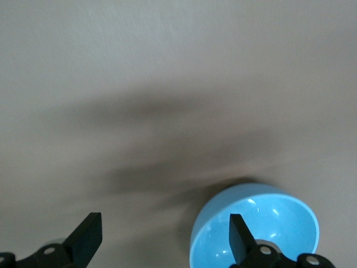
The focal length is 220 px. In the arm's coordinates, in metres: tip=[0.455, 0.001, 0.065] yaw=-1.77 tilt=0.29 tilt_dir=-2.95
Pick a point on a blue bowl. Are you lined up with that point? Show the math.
Blue bowl: pixel (262, 221)
Where the gripper would land: (162, 170)
Gap right in the image ≈ 0.116 m
Gap up in the image ≈ -0.071 m
Image right, in the arm's axes = (cos(yaw), sin(yaw)) = (cos(-1.77), sin(-1.77)) = (-0.198, -0.980)
Image up, in the arm's axes = (-sin(yaw), cos(yaw)) = (0.980, -0.198)
Move = gap right × image right + gap up × image up = 0.116 × (-0.198, -0.980) + (-0.071) × (0.980, -0.198) = (-0.093, -0.100) m
New position = tip + move = (0.455, 0.001) + (-0.093, -0.100) = (0.362, -0.099) m
Length of the move = √((-0.093)² + (-0.100)²) = 0.137 m
Lined up (within 0.02 m)? 0.137 ≥ 0.02, so no
